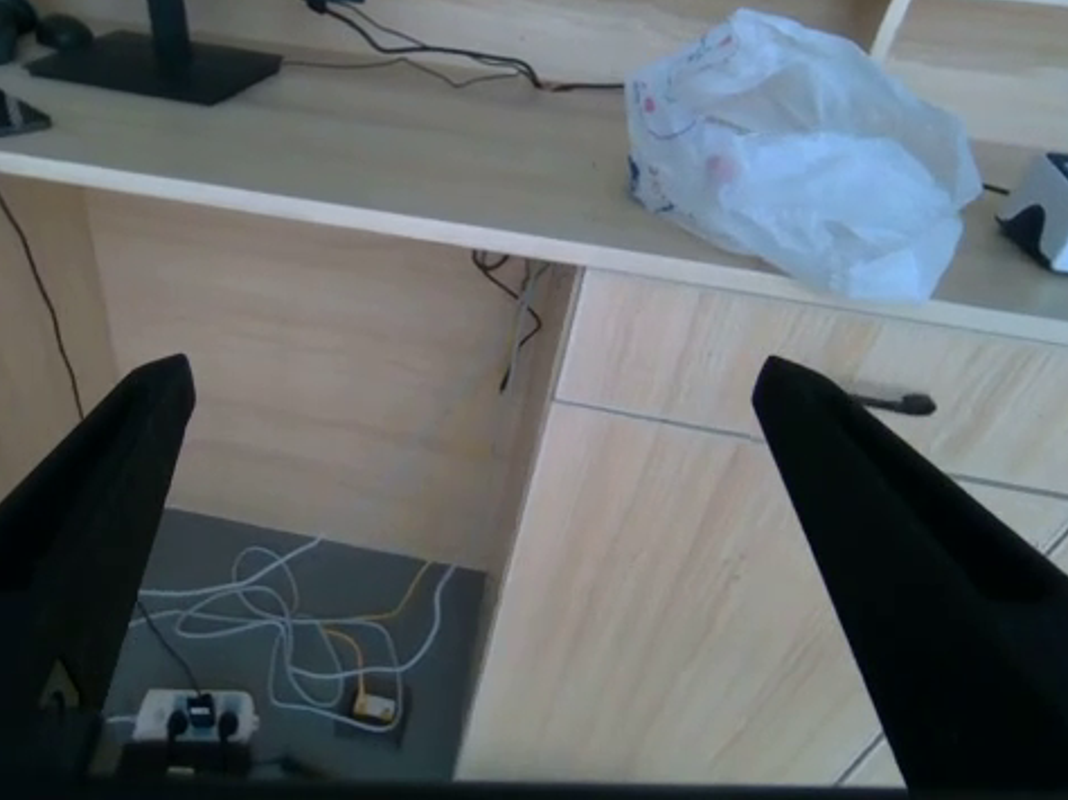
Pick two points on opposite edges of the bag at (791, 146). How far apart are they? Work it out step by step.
Actual size ≈ 24.7 cm
Edge pixels: (631, 78), (961, 219)
Apparent size = √((961 - 631)² + (219 - 78)²) = 359 px
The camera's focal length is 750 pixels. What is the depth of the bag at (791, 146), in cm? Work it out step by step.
Depth = focal length · actual size / apparent size = 750 · 24.7 / 359 = 51.6 cm
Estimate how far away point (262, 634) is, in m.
1.318
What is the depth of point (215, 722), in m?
1.137
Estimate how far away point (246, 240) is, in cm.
109.9
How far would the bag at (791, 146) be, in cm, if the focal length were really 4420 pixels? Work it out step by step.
Depth = focal length · actual size / apparent size = 4420 · 24.7 / 359 = 304.1 cm
